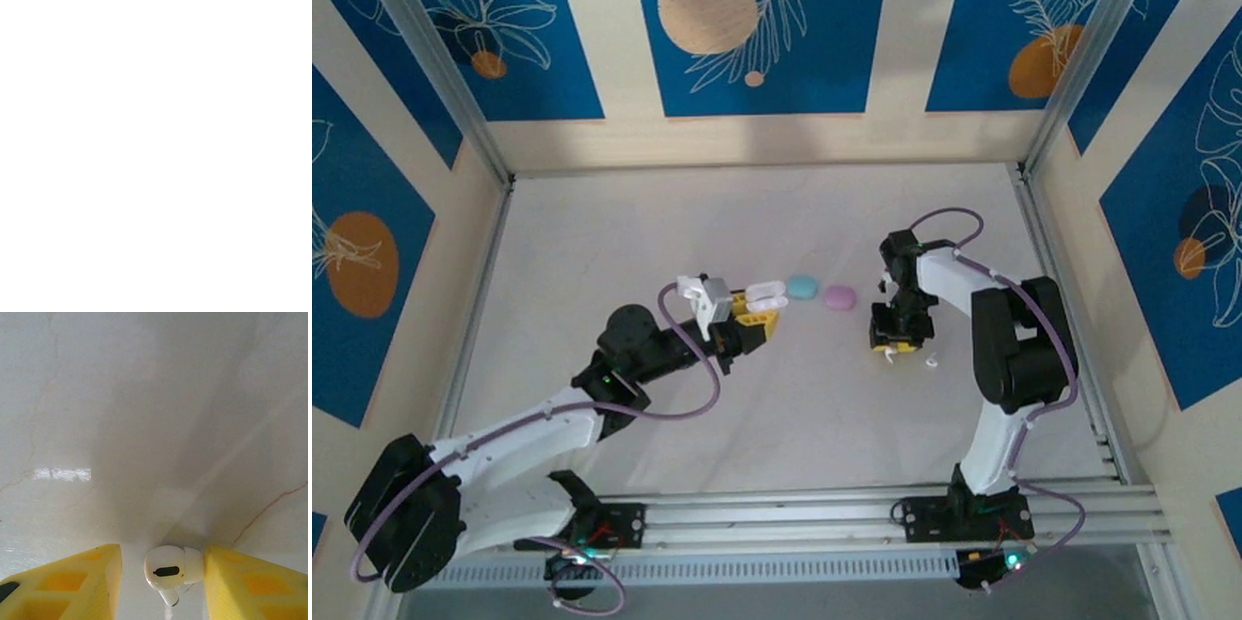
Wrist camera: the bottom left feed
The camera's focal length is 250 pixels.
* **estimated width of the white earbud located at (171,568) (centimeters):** 2
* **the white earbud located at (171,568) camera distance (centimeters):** 9
